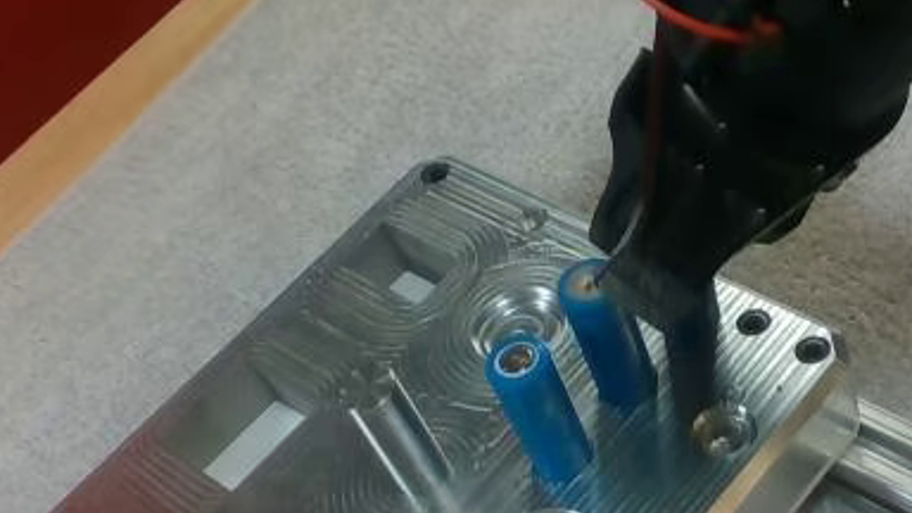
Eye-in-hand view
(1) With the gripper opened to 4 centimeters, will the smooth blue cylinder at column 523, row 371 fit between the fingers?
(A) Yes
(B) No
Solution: (A)
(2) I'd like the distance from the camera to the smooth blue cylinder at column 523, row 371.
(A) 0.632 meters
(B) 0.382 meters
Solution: (B)
